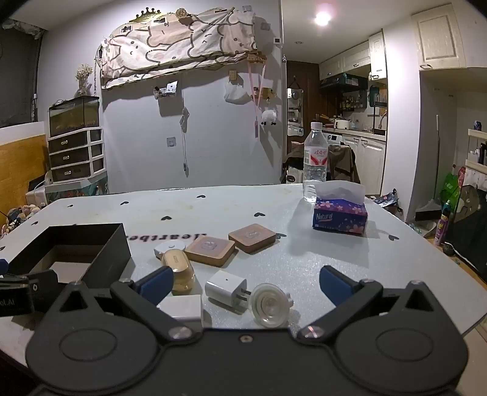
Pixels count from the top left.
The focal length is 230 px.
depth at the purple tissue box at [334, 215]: 46 centimeters
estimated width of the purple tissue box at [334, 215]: 7 centimeters
